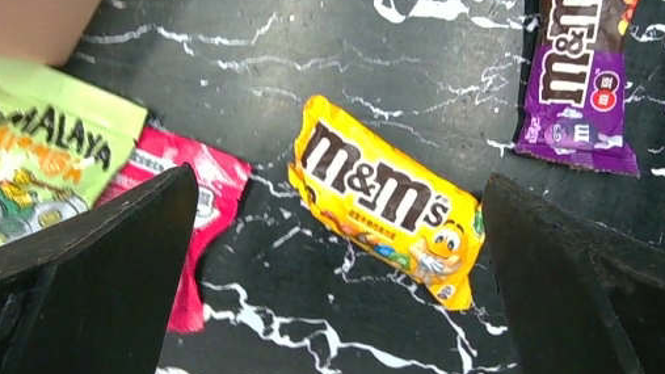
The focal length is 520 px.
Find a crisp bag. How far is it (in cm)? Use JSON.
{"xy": [59, 135], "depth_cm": 26.4}
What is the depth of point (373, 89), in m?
0.281
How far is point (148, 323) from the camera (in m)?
0.115
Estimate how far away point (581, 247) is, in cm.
9.1
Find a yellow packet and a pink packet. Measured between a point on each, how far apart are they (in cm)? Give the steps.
Yellow packet: at (371, 194), depth ≈ 25.7 cm
Pink packet: at (223, 175), depth ≈ 26.4 cm
Gap across the image ≈ 7.6 cm
Depth gap = 26.4 − 25.7 = 0.7 cm
Distance = √(gap across the image² + depth gap²) = √(7.6² + 0.7²) = 7.6 cm
